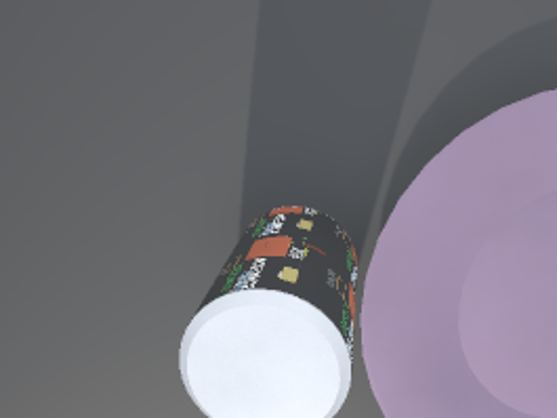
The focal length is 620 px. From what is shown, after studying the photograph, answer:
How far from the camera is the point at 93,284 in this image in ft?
1.183

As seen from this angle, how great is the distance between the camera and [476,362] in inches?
13.26

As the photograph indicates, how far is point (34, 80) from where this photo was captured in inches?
13.05

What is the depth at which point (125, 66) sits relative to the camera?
12.72 inches

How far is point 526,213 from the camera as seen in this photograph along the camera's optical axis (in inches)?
12.23

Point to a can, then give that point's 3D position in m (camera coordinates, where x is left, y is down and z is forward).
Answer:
(276, 328), at (0.001, 0.042, 0.217)

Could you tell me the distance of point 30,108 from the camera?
33.6 centimetres
